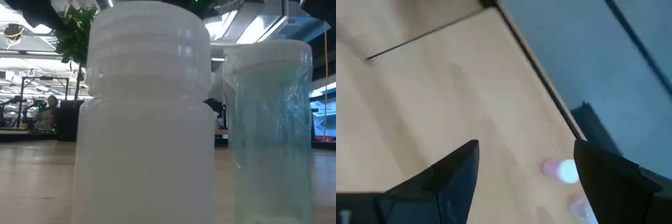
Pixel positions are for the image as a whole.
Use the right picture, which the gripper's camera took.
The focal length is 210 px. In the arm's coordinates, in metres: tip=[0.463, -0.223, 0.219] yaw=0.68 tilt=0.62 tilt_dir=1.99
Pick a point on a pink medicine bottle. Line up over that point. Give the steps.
Pink medicine bottle: at (562, 170)
Where the gripper would land: (487, 159)
Error right in the image ≈ 0.078 m
Error up in the image ≈ -0.013 m
Image right, in the arm's axes = (cos(yaw), sin(yaw)) = (cos(0.68), sin(0.68)) = (0.778, 0.629)
Image up, in the arm's axes = (-sin(yaw), cos(yaw)) = (-0.629, 0.778)
Move = error right × image right + error up × image up = 0.078 × (0.778, 0.629) + (-0.013) × (-0.629, 0.778) = (0.069, 0.039) m
Goal = tip + move = (0.463, -0.223) + (0.069, 0.039) = (0.532, -0.184) m
Length of the move = √(0.069² + 0.039²) = 0.079 m
Lined up before moving (within 0.02 m)? 0.079 ≥ 0.02, so no
